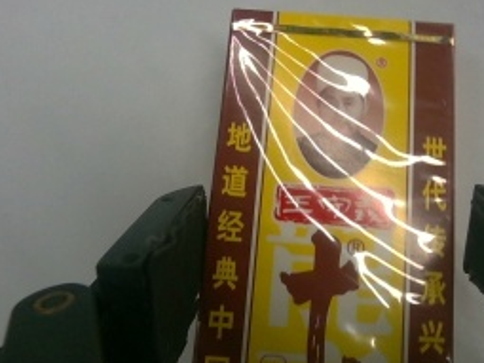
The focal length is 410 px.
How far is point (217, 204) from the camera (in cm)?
8.6
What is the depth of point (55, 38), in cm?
13.6
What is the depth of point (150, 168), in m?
0.130
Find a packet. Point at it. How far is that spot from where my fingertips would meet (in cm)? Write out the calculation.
Where the fingertips would meet: at (335, 213), depth ≈ 11.2 cm
Packet: at (329, 229), depth ≈ 8.6 cm
Forward = object depth − fingertip depth = 8.6 − 11.2 = -2.6 cm
Right of the fingertips ≈ -0.3 cm
Down from the fingertips ≈ 0.2 cm
Distance = √(forward² + right² + down²) = √((-2.6)² + (-0.3)² + 0.2²) = 2.6 cm
